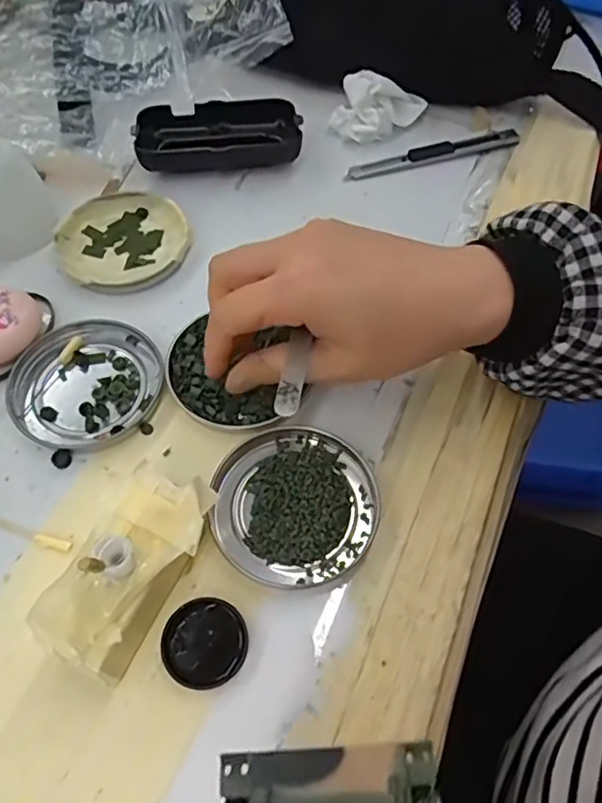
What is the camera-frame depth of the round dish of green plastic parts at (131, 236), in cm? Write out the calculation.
Opposite edges: (54, 242), (191, 242)
True size parallel to the image plane ≈ 8.6 cm
Apparent size = 191 - 54 = 137 px
Focal length ≈ 600 px
Depth = focal length * true size / apparent size = 600 * 8.6 / 137 = 37.7 cm
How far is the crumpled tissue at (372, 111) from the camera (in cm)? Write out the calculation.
Opposite edges: (343, 79), (421, 114)
True size parallel to the image plane ≈ 6.1 cm
Apparent size = sqrt((421 - 343)^2 + (114 - 79)^2) = 85 px
Depth = focal length * true size / apparent size = 600 * 6.1 / 85 = 43.1 cm
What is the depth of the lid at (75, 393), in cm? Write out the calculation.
Opposite edges: (6, 386), (162, 385)
True size parallel to the image plane ≈ 8.4 cm
Apparent size = sqrt((162 - 6)^2 + (386 - 385)^2) = 156 px
Depth = focal length * true size / apparent size = 600 * 8.4 / 156 = 32.3 cm
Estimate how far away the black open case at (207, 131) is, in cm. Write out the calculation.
Opposite edges: (134, 140), (301, 132)
True size parallel to the image plane ≈ 11.6 cm
Apparent size = sqrt((301 - 134)^2 + (140 - 132)^2) = 167 px
Depth = focal length * true size / apparent size = 600 * 11.6 / 167 = 41.7 cm
